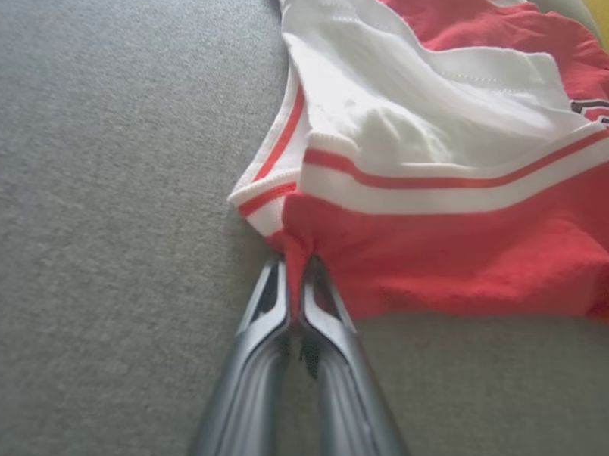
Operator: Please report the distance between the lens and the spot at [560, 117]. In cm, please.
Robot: The distance between the lens and the spot at [560, 117] is 14.9 centimeters.
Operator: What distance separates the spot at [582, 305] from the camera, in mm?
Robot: The camera sees the spot at [582, 305] at a depth of 130 millimeters.
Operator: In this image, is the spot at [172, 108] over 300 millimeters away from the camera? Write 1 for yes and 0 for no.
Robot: 0
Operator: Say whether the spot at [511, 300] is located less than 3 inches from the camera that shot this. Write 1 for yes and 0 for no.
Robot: 0
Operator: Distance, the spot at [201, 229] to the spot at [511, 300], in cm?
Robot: A string stretched from the spot at [201, 229] to the spot at [511, 300] would measure 9.9 centimeters.
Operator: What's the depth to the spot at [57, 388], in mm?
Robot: Along the camera's viewing axis, the spot at [57, 388] is 78 millimeters out.
